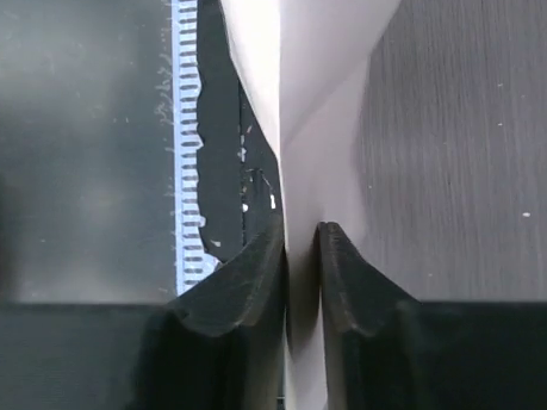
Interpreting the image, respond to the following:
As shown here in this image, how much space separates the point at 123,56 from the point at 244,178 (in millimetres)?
175

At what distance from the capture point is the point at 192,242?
45.4 cm

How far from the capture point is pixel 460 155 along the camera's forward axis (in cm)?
39.4

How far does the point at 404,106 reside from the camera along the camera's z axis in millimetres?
404

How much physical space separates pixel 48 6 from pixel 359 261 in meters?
0.51

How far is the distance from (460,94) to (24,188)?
1.440 feet

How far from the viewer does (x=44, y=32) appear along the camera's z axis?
48.8cm

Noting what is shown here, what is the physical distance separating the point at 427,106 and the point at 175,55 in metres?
0.24

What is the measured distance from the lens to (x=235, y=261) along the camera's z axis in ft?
0.35

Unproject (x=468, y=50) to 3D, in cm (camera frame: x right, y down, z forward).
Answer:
(17.2, -13.5, 38.9)

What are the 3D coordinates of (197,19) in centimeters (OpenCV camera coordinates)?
(-7.4, -17.9, 44.7)

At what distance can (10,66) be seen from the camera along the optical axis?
49.9 centimetres

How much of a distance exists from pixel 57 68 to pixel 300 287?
451 mm

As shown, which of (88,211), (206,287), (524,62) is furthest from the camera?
(88,211)

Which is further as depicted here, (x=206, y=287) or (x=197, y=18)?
(x=197, y=18)

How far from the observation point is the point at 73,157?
483 mm

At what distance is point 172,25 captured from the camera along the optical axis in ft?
1.49

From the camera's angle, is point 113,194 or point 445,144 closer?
point 445,144

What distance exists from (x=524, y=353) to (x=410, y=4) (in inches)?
16.83

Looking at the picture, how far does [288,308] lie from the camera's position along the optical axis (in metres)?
0.13

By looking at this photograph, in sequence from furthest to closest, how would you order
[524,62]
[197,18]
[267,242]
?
[197,18] > [524,62] > [267,242]

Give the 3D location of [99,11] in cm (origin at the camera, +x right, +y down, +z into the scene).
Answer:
(-17.6, -19.6, 47.3)

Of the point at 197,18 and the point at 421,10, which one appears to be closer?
the point at 421,10
